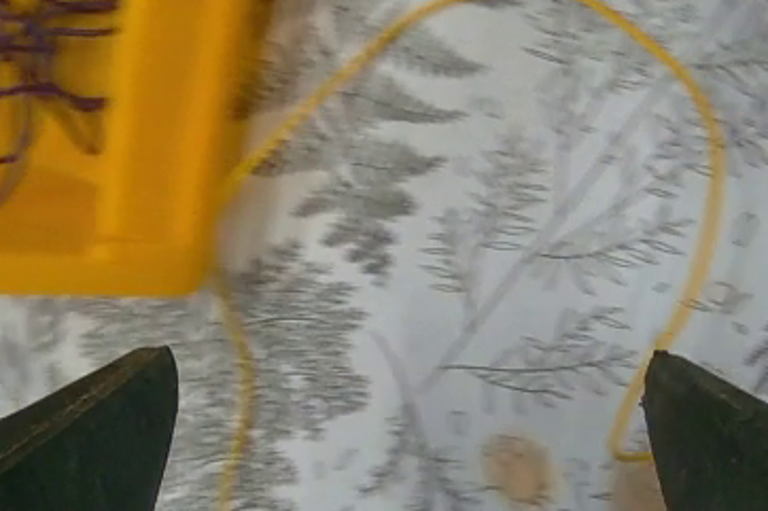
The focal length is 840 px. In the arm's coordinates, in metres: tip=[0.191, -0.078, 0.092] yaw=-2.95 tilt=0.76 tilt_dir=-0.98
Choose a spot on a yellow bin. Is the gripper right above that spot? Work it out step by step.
Yellow bin: pixel (189, 32)
Where the gripper would land: (516, 290)
Offset right in the picture ≈ -0.072 m
Offset up in the picture ≈ 0.065 m
Picture right, in the arm's axes = (cos(yaw), sin(yaw)) = (cos(-2.95), sin(-2.95)) = (-0.982, -0.190)
Picture up, in the arm's axes = (-sin(yaw), cos(yaw)) = (0.190, -0.982)
Move = offset right × picture right + offset up × picture up = -0.072 × (-0.982, -0.190) + 0.065 × (0.190, -0.982) = (0.083, -0.050) m
New position = tip + move = (0.191, -0.078) + (0.083, -0.050) = (0.274, -0.128) m
Distance to move = √(0.083² + (-0.050)²) = 0.097 m
Lined up (within 0.02 m)? 0.097 ≥ 0.02, so no
